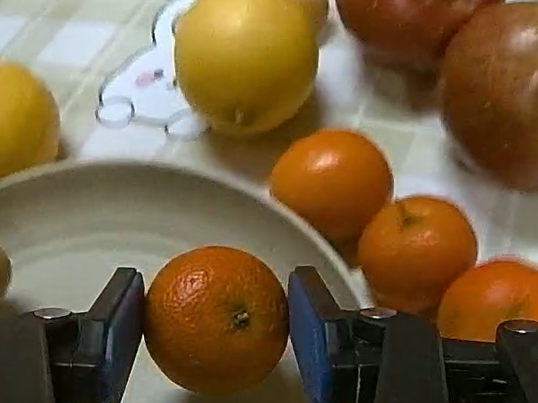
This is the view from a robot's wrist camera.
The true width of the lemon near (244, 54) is 53 mm.
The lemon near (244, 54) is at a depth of 229 mm.
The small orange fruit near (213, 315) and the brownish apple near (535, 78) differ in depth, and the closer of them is the small orange fruit.
